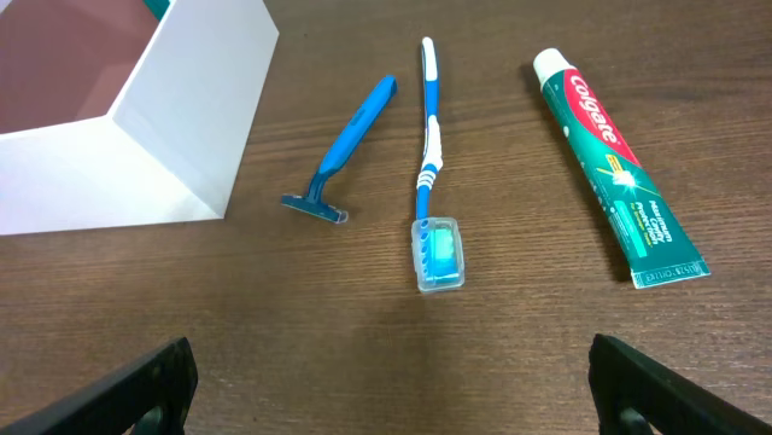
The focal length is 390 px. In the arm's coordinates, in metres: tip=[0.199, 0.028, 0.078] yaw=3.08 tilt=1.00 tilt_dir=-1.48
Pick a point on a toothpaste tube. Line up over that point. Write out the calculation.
Toothpaste tube: at (666, 260)
Spot straight below the gripper: (430, 402)
Error right in the picture ≈ 0.107 m
Error up in the picture ≈ 0.053 m
Picture right, in the arm's axes = (cos(yaw), sin(yaw)) = (cos(3.08), sin(3.08)) = (-0.998, 0.062)
Picture up, in the arm's axes = (-sin(yaw), cos(yaw)) = (-0.062, -0.998)
Move = error right × picture right + error up × picture up = 0.107 × (-0.998, 0.062) + 0.053 × (-0.062, -0.998) = (-0.110, -0.046) m
New position = tip + move = (0.199, 0.028) + (-0.110, -0.046) = (0.089, -0.018) m
Length of the move = √((-0.110)² + (-0.046)²) = 0.119 m
Already lined up (within 0.02 m)? 0.119 ≥ 0.02, so no
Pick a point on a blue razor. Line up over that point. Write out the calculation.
Blue razor: at (309, 204)
Spot straight below the gripper: (430, 402)
Error right in the picture ≈ -0.065 m
Error up in the picture ≈ 0.106 m
Picture right, in the arm's axes = (cos(yaw), sin(yaw)) = (cos(3.08), sin(3.08)) = (-0.998, 0.062)
Picture up, in the arm's axes = (-sin(yaw), cos(yaw)) = (-0.062, -0.998)
Move = error right × picture right + error up × picture up = -0.065 × (-0.998, 0.062) + 0.106 × (-0.062, -0.998) = (0.058, -0.110) m
New position = tip + move = (0.199, 0.028) + (0.058, -0.110) = (0.257, -0.082) m
Length of the move = √(0.058² + (-0.110)²) = 0.124 m
Already lined up (within 0.02 m)? 0.124 ≥ 0.02, so no
